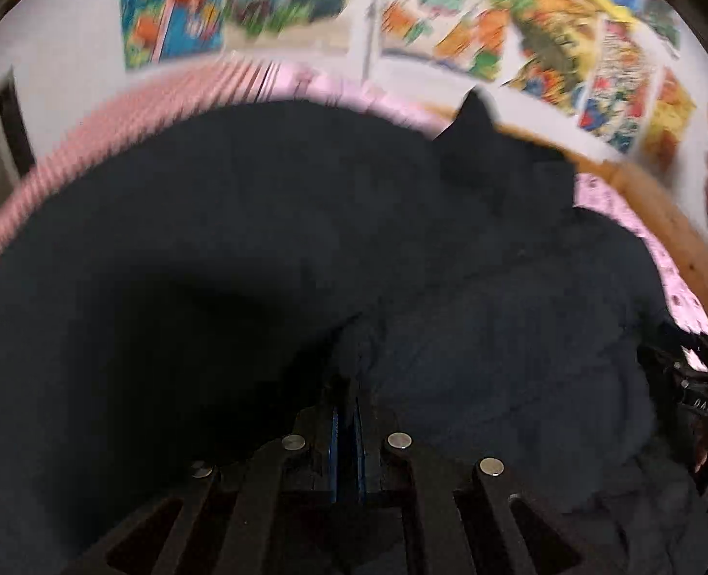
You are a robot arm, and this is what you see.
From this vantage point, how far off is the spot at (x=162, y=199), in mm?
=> About 133 millimetres
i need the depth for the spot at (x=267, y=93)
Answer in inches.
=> About 8.3 inches
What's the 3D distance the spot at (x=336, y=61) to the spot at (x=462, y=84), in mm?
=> About 263 millimetres
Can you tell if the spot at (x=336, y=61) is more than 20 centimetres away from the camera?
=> Yes
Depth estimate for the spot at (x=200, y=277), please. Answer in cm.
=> About 12.0 centimetres
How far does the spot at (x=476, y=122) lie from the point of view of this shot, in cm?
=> About 23.5 centimetres
